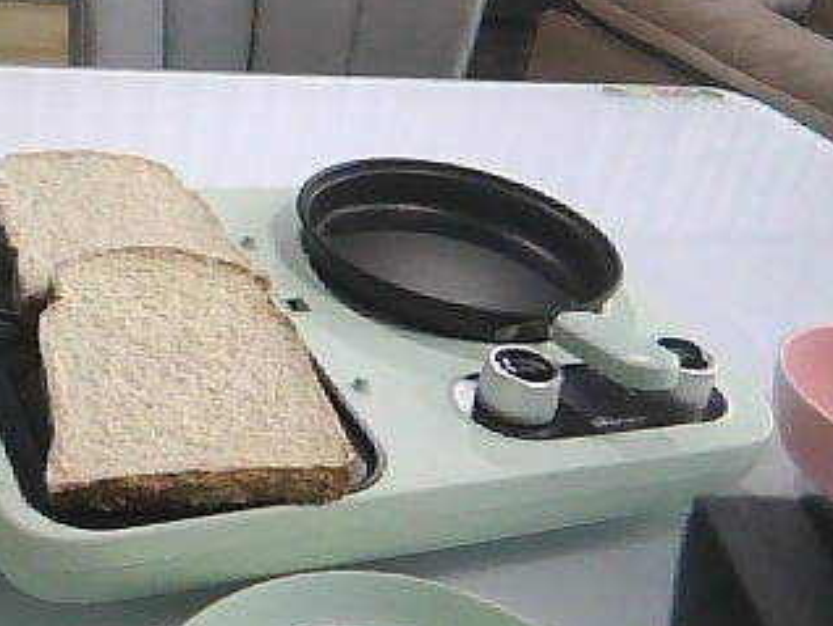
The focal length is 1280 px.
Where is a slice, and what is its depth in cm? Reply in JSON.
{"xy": [189, 402], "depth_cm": 46.8}
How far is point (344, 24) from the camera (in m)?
1.51
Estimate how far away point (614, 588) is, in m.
0.54
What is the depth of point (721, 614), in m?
0.10
